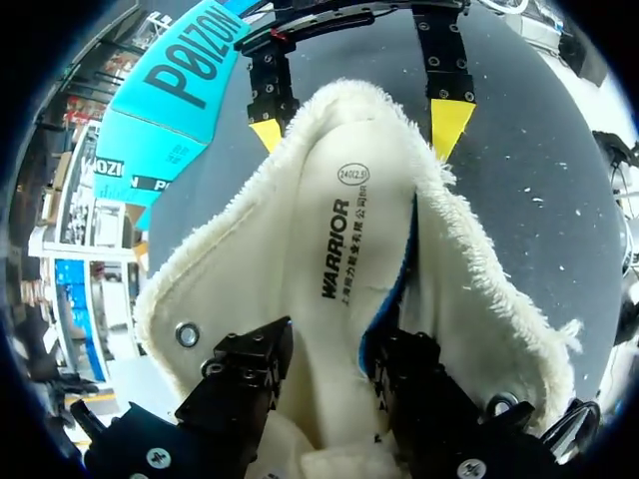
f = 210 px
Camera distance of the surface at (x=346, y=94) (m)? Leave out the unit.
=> 0.087
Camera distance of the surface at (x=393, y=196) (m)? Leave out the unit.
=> 0.090
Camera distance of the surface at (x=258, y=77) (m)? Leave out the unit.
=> 0.080
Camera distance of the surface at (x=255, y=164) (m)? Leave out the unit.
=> 0.172
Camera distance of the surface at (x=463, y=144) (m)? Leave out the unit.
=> 0.095
